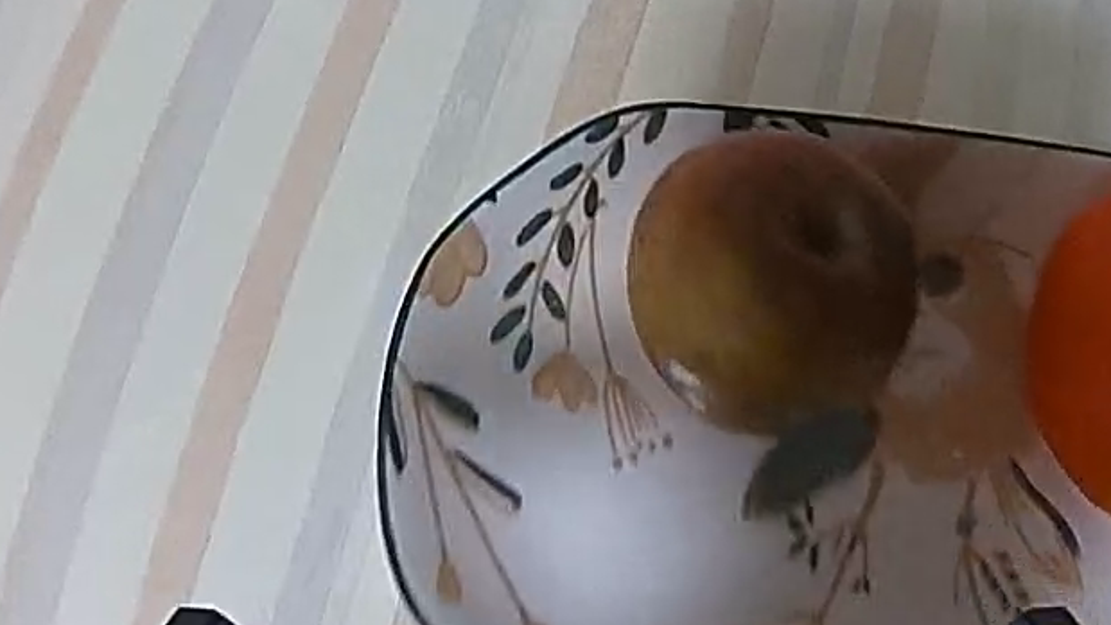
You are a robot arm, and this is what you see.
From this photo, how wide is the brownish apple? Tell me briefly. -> Close to 60 mm.
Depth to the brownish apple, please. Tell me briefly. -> Depth: 214 mm.
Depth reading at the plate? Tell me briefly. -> Estimated at 253 mm.
